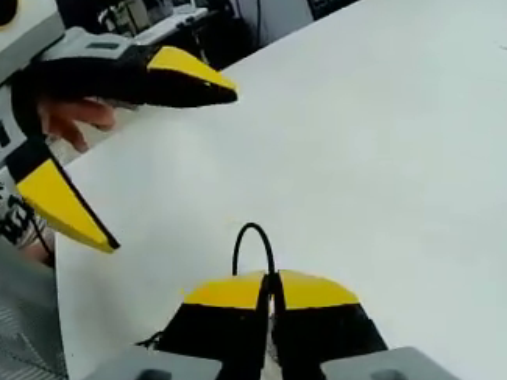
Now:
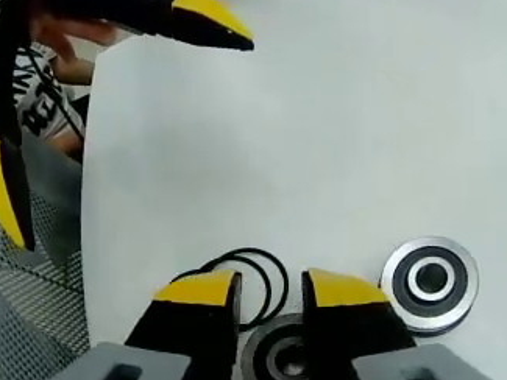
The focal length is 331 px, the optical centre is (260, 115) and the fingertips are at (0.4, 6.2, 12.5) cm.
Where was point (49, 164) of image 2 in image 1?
[26, 268]
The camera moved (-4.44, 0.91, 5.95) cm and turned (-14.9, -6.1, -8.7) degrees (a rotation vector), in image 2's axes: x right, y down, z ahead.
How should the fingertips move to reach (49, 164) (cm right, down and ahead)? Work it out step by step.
Same point in image 1: (26, 268)
Lens distortion: too large to triangulate
Depth by eye ≈ 24.3 cm
Right of the camera ≈ -18.4 cm
Down from the camera ≈ 4.2 cm
Offset = (right, down, depth) - fingertips = (-18.4, 4.2, 24.3) - (0.4, 6.2, 12.5) = (-18.8, -2.0, 11.8) cm
Between the fingers? no
